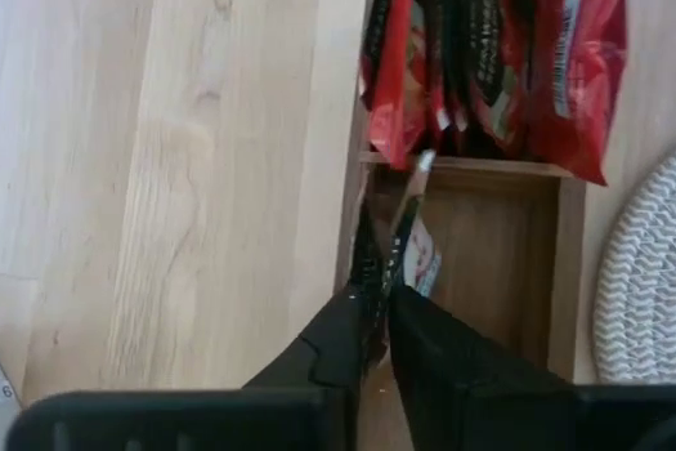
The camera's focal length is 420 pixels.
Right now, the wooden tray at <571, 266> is 4.2 inches from the gripper tips.
